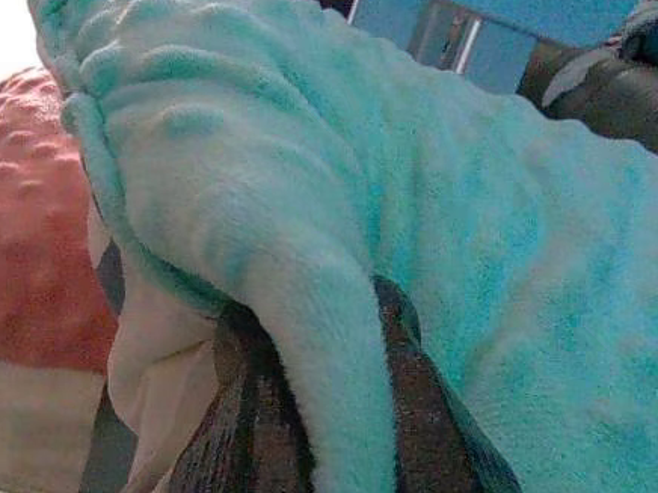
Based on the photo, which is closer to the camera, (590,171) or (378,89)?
(378,89)

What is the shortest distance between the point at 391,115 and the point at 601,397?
2.87 inches

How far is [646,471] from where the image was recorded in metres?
0.10

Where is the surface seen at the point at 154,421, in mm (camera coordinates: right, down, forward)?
(-35, 35, 118)

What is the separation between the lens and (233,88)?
0.11m

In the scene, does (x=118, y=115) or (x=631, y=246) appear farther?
(x=631, y=246)

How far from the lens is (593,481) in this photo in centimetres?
9.7

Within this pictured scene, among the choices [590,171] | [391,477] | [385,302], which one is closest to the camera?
[391,477]

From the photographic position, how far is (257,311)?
0.07 meters

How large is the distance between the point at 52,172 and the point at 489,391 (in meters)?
0.20

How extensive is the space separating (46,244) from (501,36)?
393 millimetres

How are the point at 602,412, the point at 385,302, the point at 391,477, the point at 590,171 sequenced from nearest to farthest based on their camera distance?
the point at 391,477 → the point at 385,302 → the point at 602,412 → the point at 590,171

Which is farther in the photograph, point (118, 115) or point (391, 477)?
point (118, 115)

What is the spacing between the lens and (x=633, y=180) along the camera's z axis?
0.599ft

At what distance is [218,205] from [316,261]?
1.7 centimetres

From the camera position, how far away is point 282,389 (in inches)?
2.48

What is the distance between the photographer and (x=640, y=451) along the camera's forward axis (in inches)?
4.06

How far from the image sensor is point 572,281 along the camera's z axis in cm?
13.1

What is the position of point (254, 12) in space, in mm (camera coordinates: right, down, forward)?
(-17, -52, 139)

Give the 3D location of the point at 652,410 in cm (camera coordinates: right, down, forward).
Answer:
(5.6, 2.9, 11.0)

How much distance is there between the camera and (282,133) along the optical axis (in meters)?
0.11

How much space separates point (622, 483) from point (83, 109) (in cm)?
11.7
